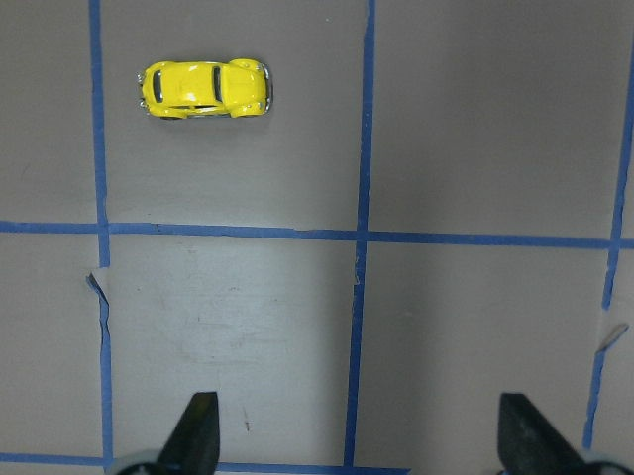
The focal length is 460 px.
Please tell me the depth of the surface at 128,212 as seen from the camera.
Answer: 0.429 m.
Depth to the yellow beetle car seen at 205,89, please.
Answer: 0.384 m.
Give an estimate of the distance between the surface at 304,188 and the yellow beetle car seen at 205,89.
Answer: 0.121 m.
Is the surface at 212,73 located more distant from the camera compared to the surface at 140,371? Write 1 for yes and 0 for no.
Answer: 0
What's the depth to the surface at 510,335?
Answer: 0.450 m.
